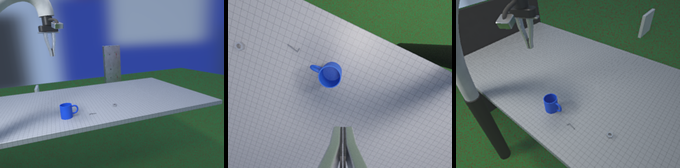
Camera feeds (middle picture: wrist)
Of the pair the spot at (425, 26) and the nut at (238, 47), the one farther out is the spot at (425, 26).
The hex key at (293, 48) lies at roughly 48.6 centimetres from the camera.
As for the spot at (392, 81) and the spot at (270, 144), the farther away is the spot at (270, 144).
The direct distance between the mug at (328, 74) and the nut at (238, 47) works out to 32.0 centimetres.
